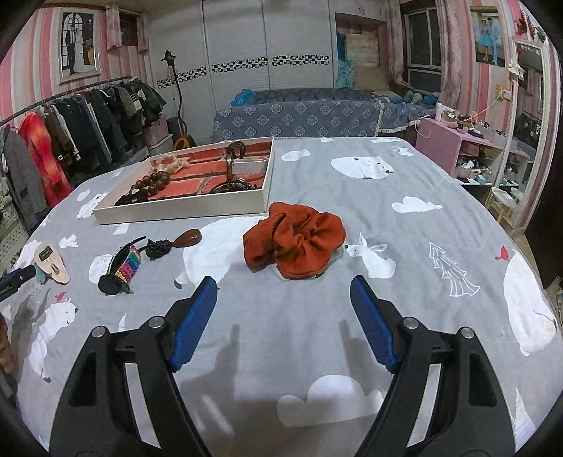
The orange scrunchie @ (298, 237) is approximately 0.077 m in width.
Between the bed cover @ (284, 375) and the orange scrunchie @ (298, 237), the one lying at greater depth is the orange scrunchie.
